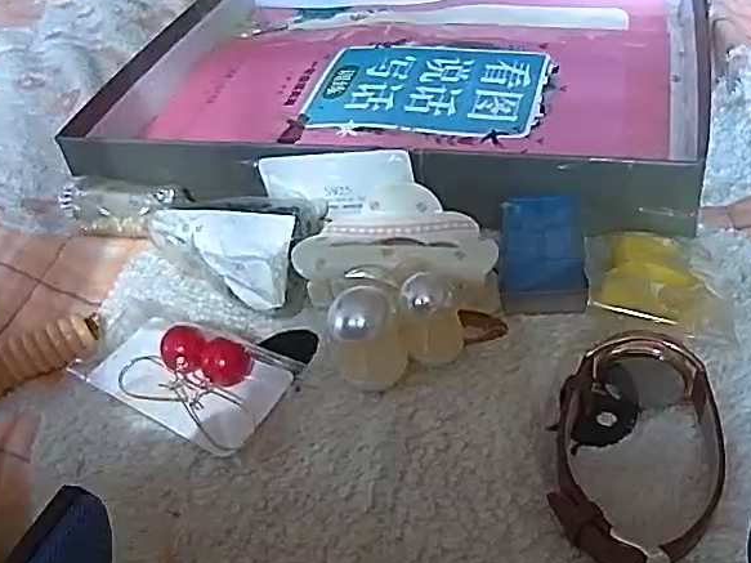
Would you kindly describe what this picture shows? A watch, red bead earrings, pearl-like ornaments and other small items lie on a fluffy pale cloth in front of an open box with a pink item inside.
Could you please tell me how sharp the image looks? Rather soft and slightly blurry
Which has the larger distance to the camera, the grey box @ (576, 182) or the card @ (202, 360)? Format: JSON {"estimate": "grey box"}
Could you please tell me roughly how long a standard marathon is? About 42.2 kilometres
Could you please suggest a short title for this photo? Small accessories on a fluffy cloth
